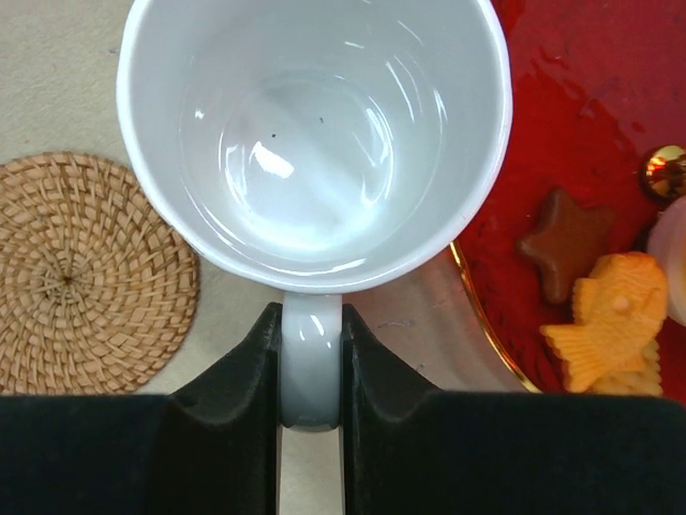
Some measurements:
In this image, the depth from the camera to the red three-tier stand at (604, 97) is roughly 217 millimetres.
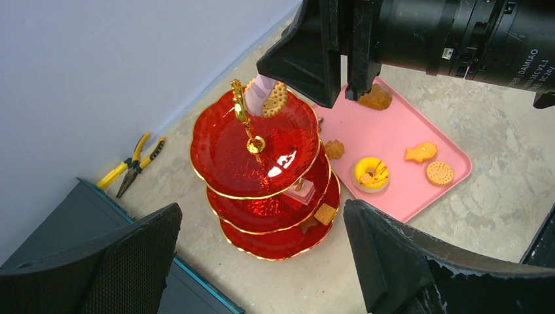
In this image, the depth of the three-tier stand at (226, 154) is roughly 346 millimetres.
